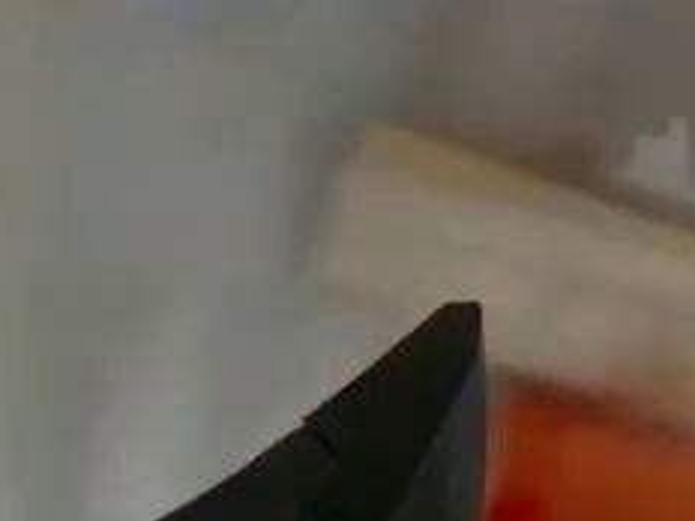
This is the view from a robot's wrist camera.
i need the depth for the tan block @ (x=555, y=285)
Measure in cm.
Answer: 13 cm
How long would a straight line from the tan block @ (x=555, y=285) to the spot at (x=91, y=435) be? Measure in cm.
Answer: 9 cm
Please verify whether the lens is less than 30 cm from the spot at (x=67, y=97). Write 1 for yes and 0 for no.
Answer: 1
